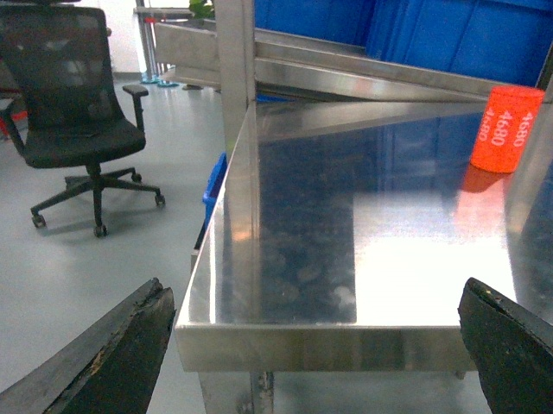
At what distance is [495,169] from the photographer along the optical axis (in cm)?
38.6

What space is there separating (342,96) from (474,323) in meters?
0.661

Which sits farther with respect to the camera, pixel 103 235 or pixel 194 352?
pixel 103 235

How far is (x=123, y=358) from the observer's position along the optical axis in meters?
0.074

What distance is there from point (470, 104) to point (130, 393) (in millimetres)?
759

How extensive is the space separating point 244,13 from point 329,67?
0.196 meters

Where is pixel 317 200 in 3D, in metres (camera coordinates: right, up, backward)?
(0.032, 0.014, -0.327)

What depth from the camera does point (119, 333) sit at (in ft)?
0.240

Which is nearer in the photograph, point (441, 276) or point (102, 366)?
point (102, 366)

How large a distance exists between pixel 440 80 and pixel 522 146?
0.391 m

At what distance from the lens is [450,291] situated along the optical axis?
22.3 centimetres

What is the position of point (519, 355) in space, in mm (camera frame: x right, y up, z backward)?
(52, -31, -75)

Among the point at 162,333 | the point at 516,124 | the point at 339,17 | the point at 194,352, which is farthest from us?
the point at 339,17

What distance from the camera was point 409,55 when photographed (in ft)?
2.401

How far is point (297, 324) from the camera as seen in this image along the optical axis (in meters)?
0.196

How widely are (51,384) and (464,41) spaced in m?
0.863

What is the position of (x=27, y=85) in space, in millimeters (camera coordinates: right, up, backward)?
(-1232, 625, -1666)

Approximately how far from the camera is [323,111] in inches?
24.04

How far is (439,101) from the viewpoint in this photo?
0.687 m

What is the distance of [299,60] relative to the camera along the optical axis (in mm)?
688

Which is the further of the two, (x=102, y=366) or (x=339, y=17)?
(x=339, y=17)

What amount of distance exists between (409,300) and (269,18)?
1134 millimetres

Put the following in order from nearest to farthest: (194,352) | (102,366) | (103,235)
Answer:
(102,366) → (194,352) → (103,235)
